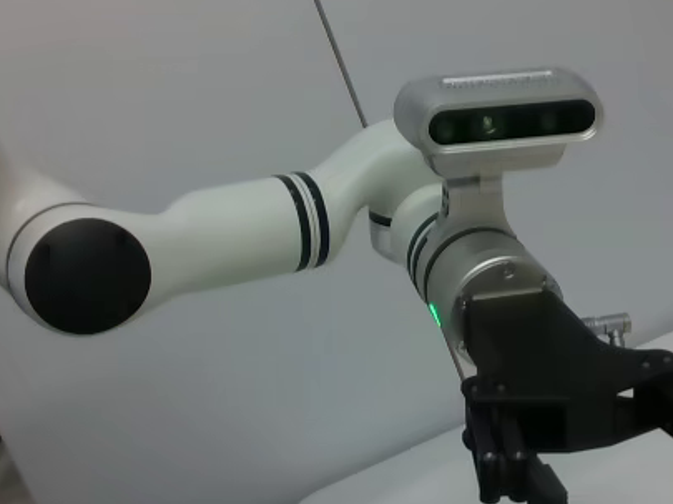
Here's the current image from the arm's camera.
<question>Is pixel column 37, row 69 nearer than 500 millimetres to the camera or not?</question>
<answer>No</answer>
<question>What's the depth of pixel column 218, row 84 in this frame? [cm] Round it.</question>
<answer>87 centimetres or so.</answer>
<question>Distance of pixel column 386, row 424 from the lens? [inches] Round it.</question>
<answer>Approximately 37 inches.</answer>
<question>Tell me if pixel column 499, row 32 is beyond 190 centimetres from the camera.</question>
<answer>No</answer>
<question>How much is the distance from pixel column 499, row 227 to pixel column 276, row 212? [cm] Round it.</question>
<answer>They're about 13 centimetres apart.</answer>
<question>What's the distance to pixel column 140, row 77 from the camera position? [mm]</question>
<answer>That's 859 millimetres.</answer>
